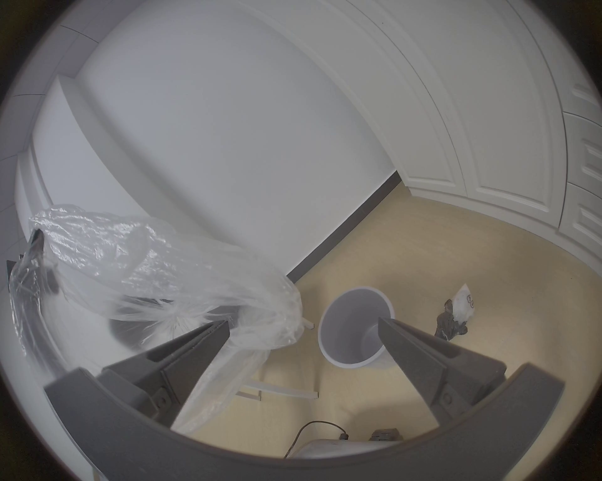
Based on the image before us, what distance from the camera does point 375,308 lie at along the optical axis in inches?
18.93

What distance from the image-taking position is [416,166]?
2.053ft

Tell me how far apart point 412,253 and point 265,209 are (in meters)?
0.812

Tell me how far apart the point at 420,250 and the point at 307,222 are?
653 mm

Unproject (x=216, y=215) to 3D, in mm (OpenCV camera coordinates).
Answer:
(-500, -153, 890)

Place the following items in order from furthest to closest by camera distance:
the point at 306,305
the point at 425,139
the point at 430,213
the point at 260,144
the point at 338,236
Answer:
1. the point at 338,236
2. the point at 306,305
3. the point at 260,144
4. the point at 430,213
5. the point at 425,139

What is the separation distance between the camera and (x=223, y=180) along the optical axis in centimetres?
82.6

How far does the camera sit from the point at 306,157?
0.868m

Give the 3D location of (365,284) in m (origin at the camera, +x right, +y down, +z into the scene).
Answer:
(0.312, 0.205, 0.733)

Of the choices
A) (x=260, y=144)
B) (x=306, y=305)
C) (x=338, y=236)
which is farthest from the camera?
(x=338, y=236)

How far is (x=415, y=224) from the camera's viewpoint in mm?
725

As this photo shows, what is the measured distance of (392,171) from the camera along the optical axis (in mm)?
994

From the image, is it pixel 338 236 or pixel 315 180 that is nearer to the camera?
pixel 315 180

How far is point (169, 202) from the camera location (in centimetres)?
76.8

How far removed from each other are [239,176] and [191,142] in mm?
354

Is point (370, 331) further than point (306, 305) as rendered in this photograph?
No

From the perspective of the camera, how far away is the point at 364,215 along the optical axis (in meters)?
1.071

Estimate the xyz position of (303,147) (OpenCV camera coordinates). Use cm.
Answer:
(1.7, -53.4, 84.4)

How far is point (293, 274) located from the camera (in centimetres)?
113.6

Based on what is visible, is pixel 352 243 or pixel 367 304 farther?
pixel 352 243

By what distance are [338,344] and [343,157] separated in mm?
965

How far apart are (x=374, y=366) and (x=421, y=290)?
0.339 m

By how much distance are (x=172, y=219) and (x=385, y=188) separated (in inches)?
52.60
